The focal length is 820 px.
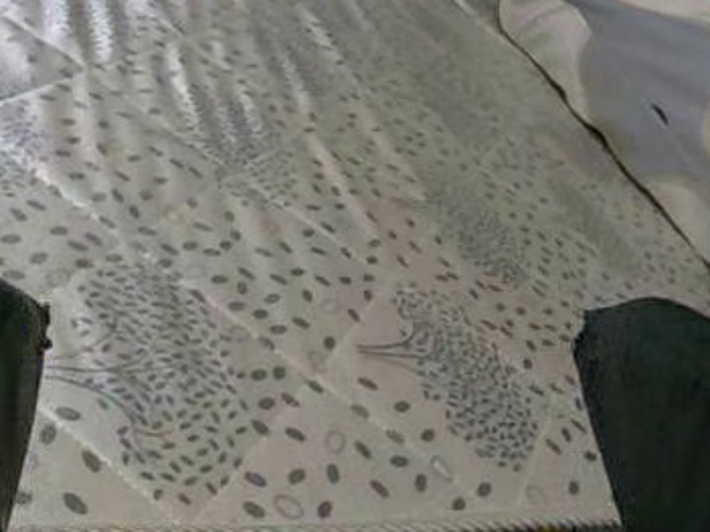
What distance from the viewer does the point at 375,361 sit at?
38.1 centimetres

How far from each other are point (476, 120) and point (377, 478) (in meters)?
0.41

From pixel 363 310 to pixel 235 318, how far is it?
0.07 meters

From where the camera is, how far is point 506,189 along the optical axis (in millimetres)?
607

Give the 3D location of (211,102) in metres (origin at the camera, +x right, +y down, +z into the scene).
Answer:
(-0.086, -0.098, 0.483)

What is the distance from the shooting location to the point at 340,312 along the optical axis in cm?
39.4

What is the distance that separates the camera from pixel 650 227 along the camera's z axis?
709mm

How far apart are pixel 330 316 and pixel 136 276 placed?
0.10m

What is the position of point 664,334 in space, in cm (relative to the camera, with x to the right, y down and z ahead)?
(3.3, 0.7, 9.2)

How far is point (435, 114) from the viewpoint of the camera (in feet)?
2.11

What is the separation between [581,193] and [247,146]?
328 millimetres

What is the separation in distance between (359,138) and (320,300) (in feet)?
0.60

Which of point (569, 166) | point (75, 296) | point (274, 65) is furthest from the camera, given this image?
point (569, 166)

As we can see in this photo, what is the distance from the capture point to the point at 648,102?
760 mm

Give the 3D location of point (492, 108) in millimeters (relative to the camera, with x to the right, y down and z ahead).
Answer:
(116, -135, 726)

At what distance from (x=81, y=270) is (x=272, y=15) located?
361 mm

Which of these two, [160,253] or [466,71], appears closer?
[160,253]

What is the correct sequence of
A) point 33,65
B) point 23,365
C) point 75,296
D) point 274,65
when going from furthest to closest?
point 274,65, point 33,65, point 75,296, point 23,365

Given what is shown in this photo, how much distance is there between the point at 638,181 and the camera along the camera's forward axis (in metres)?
0.77

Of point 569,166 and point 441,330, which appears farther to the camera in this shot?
point 569,166

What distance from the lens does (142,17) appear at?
52.2 centimetres

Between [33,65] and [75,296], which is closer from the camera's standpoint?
[75,296]

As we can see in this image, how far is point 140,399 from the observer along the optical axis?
0.970 feet
